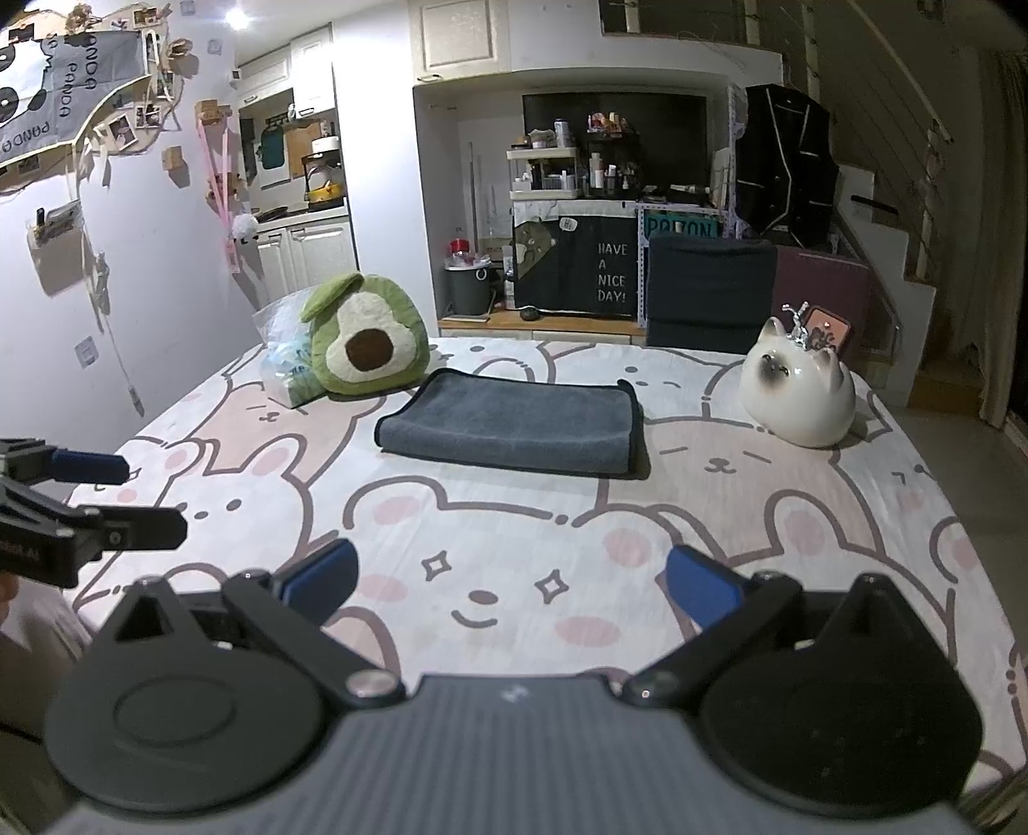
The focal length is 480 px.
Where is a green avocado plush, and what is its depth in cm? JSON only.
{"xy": [369, 340], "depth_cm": 65.5}
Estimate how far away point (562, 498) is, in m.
0.472
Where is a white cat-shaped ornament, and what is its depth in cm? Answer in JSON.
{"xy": [797, 392], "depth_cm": 49.0}
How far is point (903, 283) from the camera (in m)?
1.655
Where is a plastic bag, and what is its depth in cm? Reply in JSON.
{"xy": [290, 384], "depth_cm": 65.0}
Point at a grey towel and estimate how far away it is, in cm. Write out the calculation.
Location: (462, 419)
Opposite edges: (394, 413), (641, 430)
Apparent span = sqrt((641 - 394)^2 + (430 - 413)^2) = 248 px
Physical span ≈ 30.5 cm
Depth = focal length * physical span / apparent span = 480 * 30.5 / 248 = 59.0 cm
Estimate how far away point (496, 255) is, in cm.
248.0
